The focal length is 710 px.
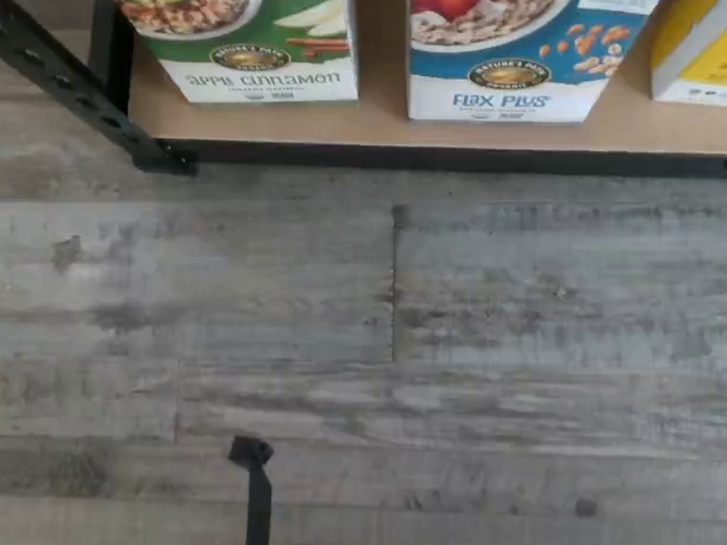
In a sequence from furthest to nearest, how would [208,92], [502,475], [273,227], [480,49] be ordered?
[273,227] → [502,475] → [208,92] → [480,49]

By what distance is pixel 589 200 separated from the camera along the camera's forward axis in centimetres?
59.1

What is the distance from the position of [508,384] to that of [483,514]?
10.4cm

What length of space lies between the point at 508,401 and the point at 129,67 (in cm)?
38.9

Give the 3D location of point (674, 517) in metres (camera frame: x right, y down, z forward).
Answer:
(0.242, 0.190, 0.558)

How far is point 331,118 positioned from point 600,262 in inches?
9.70

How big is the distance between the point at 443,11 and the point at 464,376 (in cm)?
30.1

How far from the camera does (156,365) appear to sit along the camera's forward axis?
0.600 metres

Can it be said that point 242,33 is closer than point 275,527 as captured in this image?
Yes

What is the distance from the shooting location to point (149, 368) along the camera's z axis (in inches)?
23.63

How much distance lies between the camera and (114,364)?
0.602m

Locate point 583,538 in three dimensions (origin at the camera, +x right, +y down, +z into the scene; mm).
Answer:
(172, 208, 561)

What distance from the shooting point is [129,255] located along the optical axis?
61.2 cm

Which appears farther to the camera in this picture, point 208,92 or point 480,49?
point 208,92

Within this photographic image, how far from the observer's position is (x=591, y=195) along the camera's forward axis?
59.1cm

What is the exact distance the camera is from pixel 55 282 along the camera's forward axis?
24.17 inches

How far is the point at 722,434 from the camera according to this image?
1.847ft

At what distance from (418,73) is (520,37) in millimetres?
69

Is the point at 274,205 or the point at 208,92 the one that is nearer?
the point at 208,92

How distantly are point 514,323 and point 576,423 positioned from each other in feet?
0.303

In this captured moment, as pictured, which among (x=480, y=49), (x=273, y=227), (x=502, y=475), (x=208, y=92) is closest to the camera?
(x=480, y=49)

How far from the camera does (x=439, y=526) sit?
22.42 inches

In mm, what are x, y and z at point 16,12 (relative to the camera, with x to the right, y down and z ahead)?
(-176, -131, 369)
